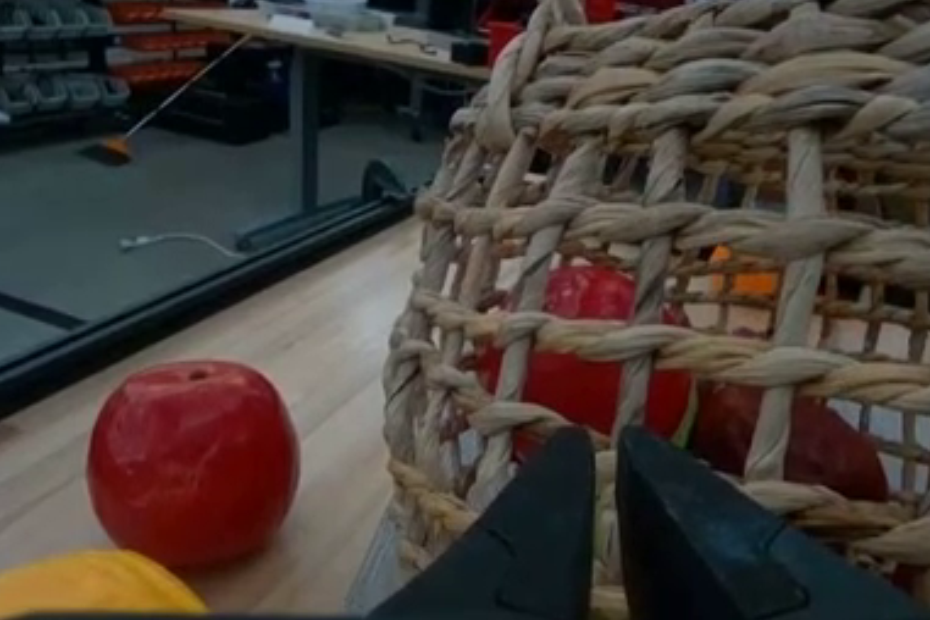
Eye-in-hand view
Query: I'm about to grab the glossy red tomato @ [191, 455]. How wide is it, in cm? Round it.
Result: That'd be about 8 cm.
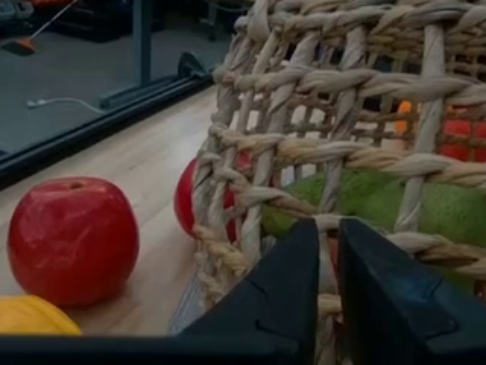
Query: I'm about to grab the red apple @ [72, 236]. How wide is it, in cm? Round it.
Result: That'd be about 8 cm.
